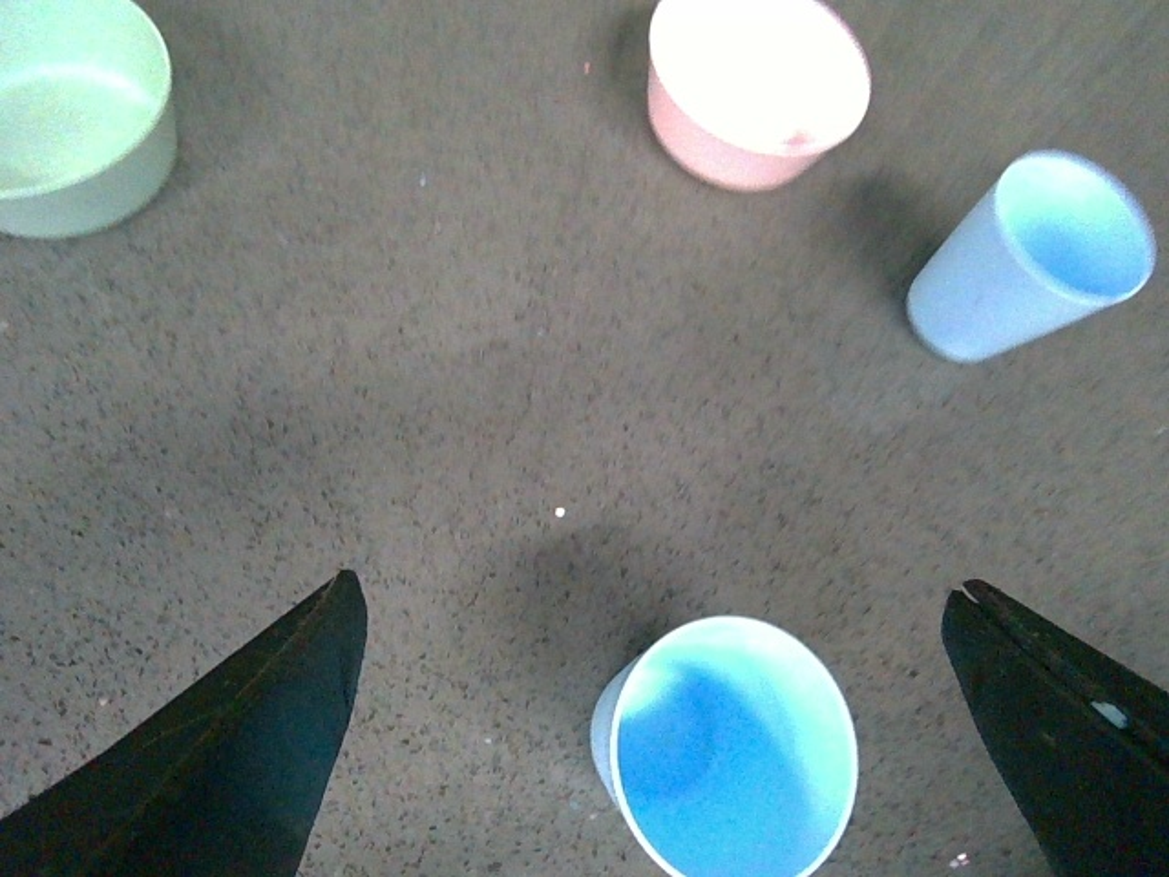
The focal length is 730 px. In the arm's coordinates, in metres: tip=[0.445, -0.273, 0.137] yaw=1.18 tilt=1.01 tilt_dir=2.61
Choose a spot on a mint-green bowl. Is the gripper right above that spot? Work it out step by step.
Mint-green bowl: at (86, 114)
Going straight down, the gripper lands at: (481, 734)
Gap right in the picture ≈ -0.203 m
Gap up in the picture ≈ 0.257 m
Picture right, in the arm's axes = (cos(yaw), sin(yaw)) = (cos(1.18), sin(1.18)) = (0.381, 0.925)
Picture up, in the arm's axes = (-sin(yaw), cos(yaw)) = (-0.925, 0.381)
Move = gap right × picture right + gap up × picture up = -0.203 × (0.381, 0.925) + 0.257 × (-0.925, 0.381) = (-0.315, -0.090) m
New position = tip + move = (0.445, -0.273) + (-0.315, -0.090) = (0.130, -0.363) m
Length of the move = √((-0.315)² + (-0.090)²) = 0.328 m
Lined up (within 0.02 m)? 0.328 ≥ 0.02, so no
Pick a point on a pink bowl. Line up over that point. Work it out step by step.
Pink bowl: at (760, 83)
Going straight down, the gripper lands at: (481, 734)
Gap right in the picture ≈ 0.127 m
Gap up in the picture ≈ 0.348 m
Picture right, in the arm's axes = (cos(yaw), sin(yaw)) = (cos(1.18), sin(1.18)) = (0.381, 0.925)
Picture up, in the arm's axes = (-sin(yaw), cos(yaw)) = (-0.925, 0.381)
Move = gap right × picture right + gap up × picture up = 0.127 × (0.381, 0.925) + 0.348 × (-0.925, 0.381) = (-0.274, 0.250) m
New position = tip + move = (0.445, -0.273) + (-0.274, 0.250) = (0.171, -0.023) m
Length of the move = √((-0.274)² + 0.250²) = 0.371 m
Lined up before the move (within 0.02 m)? 0.371 ≥ 0.02, so no
